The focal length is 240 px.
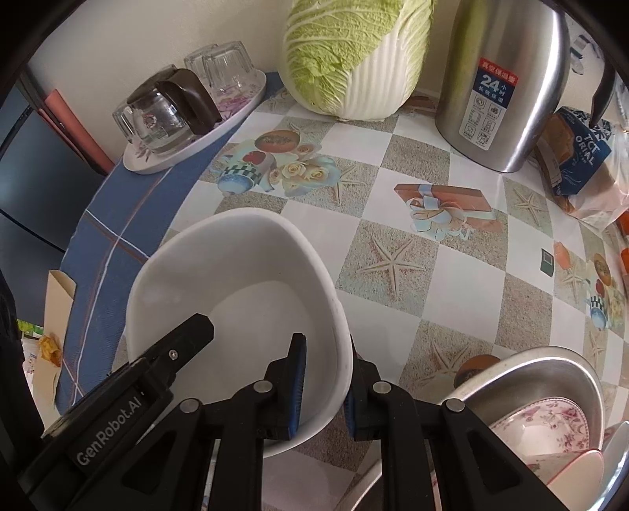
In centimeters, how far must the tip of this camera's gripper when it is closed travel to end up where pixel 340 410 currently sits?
5.7

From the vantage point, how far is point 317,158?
0.212 meters

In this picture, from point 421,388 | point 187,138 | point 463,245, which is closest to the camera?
point 421,388

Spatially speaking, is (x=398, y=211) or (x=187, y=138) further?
(x=187, y=138)

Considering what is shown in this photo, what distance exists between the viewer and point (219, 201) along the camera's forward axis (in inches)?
8.29

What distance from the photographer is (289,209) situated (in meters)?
0.197

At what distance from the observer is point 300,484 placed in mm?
126

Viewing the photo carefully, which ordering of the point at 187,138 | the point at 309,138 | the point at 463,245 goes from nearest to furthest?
the point at 463,245, the point at 309,138, the point at 187,138

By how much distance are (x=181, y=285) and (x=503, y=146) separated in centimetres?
29.3

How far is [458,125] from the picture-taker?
18.0cm

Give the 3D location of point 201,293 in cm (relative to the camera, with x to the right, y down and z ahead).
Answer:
(-7.0, 0.9, 13.2)

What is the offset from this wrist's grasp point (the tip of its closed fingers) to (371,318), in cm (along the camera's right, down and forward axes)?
(3.5, -0.8, 3.1)

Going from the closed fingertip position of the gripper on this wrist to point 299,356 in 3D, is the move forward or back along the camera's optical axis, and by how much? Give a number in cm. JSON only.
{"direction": "back", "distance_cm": 3.8}

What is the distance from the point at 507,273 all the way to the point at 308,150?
0.710 ft

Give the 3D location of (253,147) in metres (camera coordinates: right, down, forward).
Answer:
(-0.071, -0.142, 0.230)

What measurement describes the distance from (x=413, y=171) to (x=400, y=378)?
0.175 metres

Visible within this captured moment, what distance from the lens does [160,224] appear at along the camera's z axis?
0.215 m

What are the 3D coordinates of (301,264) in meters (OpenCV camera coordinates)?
(-0.007, -0.005, 0.103)

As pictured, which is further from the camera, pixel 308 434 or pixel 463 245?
pixel 463 245

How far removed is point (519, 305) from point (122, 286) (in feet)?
1.249

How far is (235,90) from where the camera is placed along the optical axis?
0.274m

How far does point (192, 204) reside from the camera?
8.48 inches

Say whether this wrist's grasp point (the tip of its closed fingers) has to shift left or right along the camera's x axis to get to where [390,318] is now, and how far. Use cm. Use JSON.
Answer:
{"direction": "right", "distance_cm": 4.8}

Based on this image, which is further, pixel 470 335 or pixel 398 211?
pixel 398 211

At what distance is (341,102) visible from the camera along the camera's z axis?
7.20 inches

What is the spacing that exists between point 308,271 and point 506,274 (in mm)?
166

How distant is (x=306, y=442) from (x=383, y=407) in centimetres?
10.5
